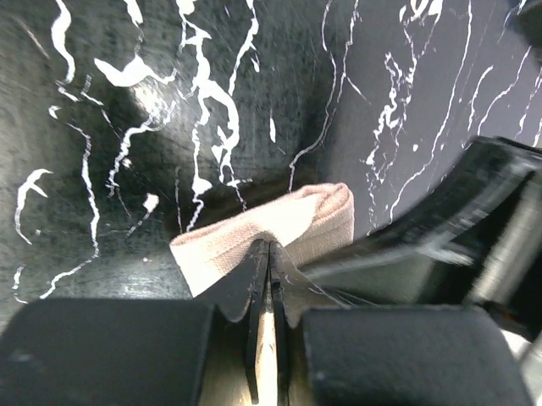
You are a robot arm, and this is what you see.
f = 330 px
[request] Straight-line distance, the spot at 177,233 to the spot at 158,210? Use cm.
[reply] 1.4
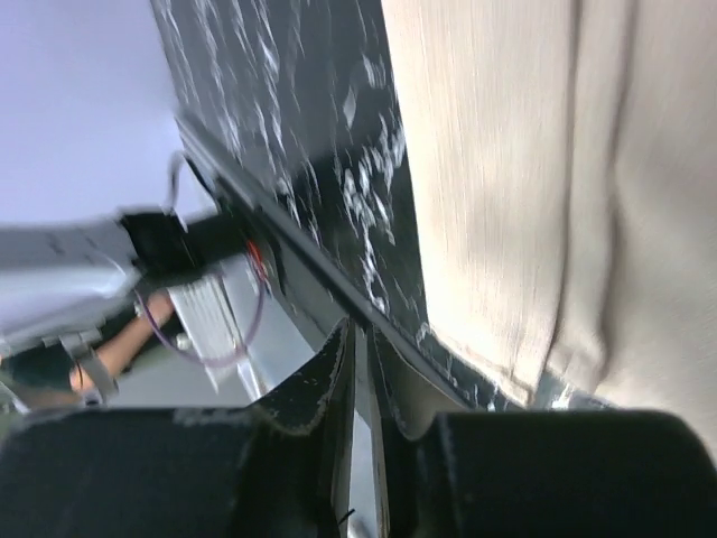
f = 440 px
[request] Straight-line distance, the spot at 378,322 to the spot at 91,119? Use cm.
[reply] 59.8
